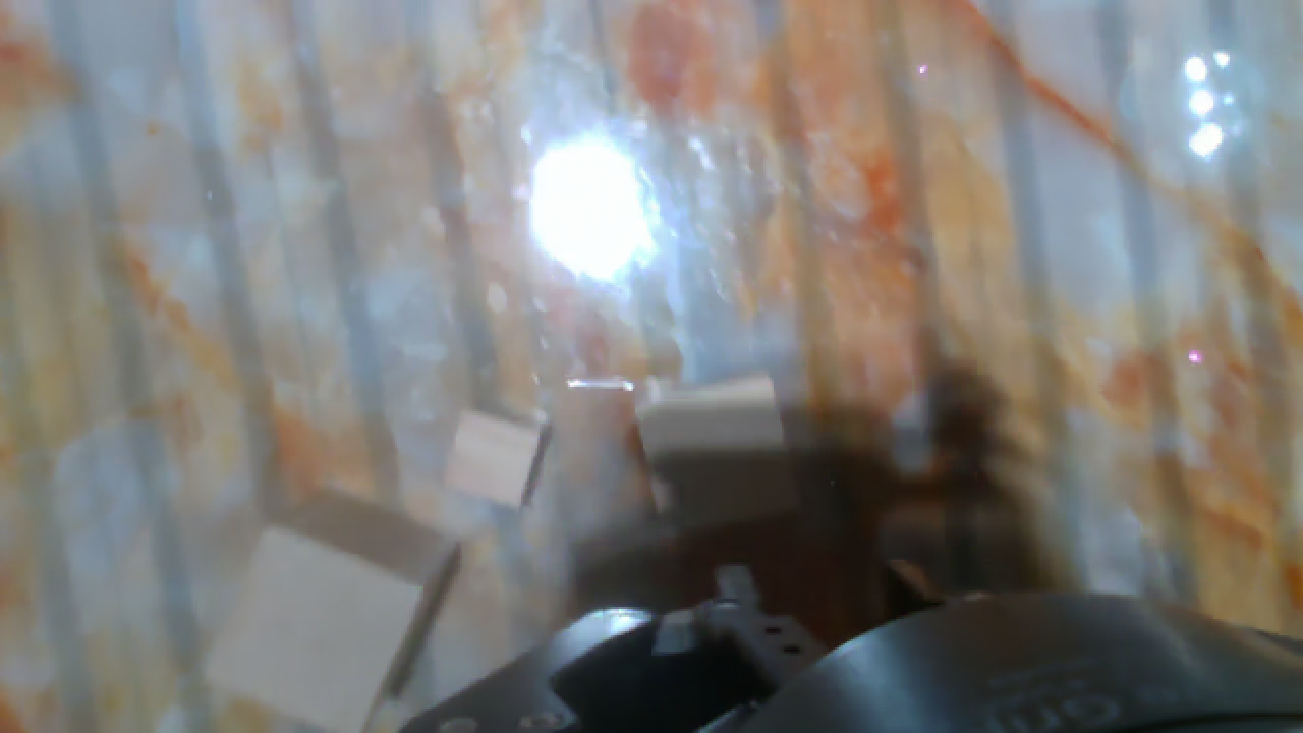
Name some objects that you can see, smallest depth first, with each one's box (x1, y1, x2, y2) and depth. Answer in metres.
- wooden block: [206, 495, 456, 733], 0.311 m
- wooden block: [446, 411, 542, 507], 0.342 m

